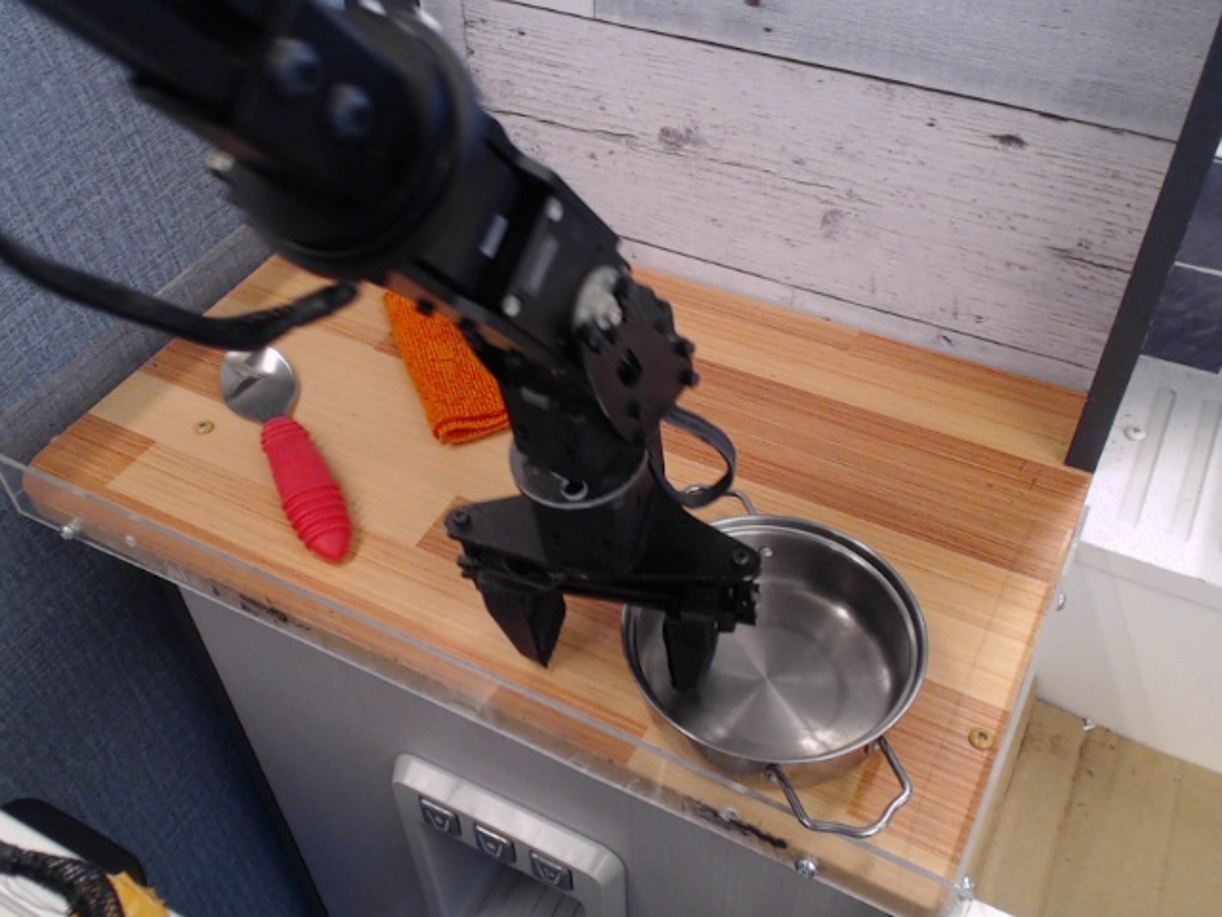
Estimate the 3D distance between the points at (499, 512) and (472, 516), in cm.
0.9
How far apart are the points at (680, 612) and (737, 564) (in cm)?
2.6
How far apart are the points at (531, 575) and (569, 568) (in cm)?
2.8
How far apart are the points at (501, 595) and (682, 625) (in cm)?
6.1
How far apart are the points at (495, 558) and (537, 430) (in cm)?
8.0
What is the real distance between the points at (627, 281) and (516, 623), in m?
0.157
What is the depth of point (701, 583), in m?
0.362
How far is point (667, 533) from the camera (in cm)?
36.2
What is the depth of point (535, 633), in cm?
39.8
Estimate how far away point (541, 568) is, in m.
0.382
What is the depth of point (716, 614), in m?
0.365
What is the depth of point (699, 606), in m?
0.361
